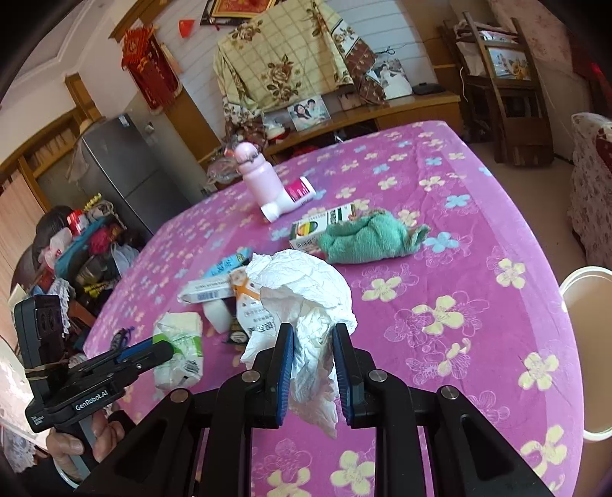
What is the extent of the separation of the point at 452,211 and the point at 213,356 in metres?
0.380

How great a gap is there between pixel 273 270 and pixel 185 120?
7.146 ft

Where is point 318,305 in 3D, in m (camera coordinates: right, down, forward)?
(0.005, 0.016, 0.116)

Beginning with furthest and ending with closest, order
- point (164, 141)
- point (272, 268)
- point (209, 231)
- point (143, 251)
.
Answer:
point (164, 141) > point (143, 251) > point (209, 231) > point (272, 268)

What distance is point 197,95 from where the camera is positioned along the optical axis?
1356 millimetres

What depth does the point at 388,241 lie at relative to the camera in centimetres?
24.0

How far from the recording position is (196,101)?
1398mm

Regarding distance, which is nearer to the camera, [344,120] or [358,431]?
[358,431]

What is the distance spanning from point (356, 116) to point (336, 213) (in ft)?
3.890

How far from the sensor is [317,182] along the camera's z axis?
20.46 inches

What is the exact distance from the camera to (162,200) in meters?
1.661

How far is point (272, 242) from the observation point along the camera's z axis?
1.364 ft

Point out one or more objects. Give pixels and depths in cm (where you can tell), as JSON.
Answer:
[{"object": "fridge", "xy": [126, 172], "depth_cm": 132.4}, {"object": "tipped white bottle", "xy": [291, 199], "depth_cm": 43.9}, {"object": "white bin", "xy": [585, 344]}, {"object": "pink bottle", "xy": [258, 172], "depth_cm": 43.4}, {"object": "green cloth", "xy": [367, 237], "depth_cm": 24.9}, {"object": "crumpled white tissue", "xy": [302, 291], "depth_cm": 11.6}]

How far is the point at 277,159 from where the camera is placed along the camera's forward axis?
1432mm

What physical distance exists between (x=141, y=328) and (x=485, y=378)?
0.629 m

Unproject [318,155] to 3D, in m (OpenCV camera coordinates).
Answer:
(0.031, -0.370, 0.684)

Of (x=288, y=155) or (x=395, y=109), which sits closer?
(x=395, y=109)

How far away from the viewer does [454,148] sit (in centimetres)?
37.8
